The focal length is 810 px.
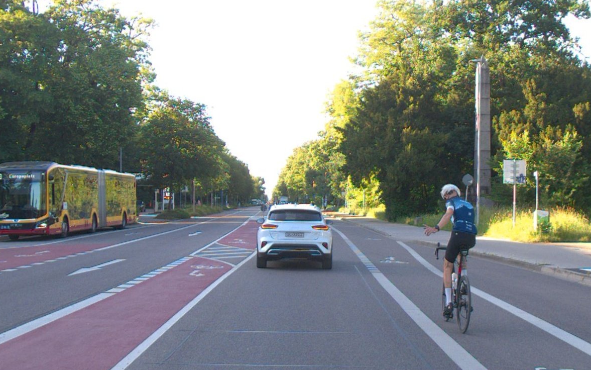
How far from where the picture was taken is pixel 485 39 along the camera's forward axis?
62015 mm

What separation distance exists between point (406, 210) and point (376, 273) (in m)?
44.9

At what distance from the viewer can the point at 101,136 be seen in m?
54.1

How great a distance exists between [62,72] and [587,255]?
40.0 metres

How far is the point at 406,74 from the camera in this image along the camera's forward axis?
65.2m

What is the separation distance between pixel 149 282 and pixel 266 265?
5.31m

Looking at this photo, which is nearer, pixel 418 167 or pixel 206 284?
pixel 206 284

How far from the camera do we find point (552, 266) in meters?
20.6

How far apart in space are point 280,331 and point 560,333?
3.48 metres

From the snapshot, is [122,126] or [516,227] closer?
[516,227]

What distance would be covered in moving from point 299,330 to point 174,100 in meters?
70.1

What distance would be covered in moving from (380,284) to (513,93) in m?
48.2

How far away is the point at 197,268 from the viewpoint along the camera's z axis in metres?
19.1

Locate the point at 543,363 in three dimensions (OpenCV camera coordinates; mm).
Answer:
(2481, 1701, 8041)

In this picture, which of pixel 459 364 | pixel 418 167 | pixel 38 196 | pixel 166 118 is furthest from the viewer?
pixel 166 118

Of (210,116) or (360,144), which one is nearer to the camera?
(360,144)

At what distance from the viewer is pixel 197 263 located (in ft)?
68.4

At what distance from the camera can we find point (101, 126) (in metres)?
54.1

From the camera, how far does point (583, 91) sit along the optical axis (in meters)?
59.9

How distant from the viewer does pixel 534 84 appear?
59.6 m

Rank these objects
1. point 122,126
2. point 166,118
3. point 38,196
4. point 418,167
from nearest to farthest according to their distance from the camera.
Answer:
point 38,196
point 122,126
point 418,167
point 166,118

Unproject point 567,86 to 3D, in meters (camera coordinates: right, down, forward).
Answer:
(20.07, -6.94, 59.65)

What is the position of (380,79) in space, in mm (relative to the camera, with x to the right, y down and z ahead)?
(6772, -7927, 64283)
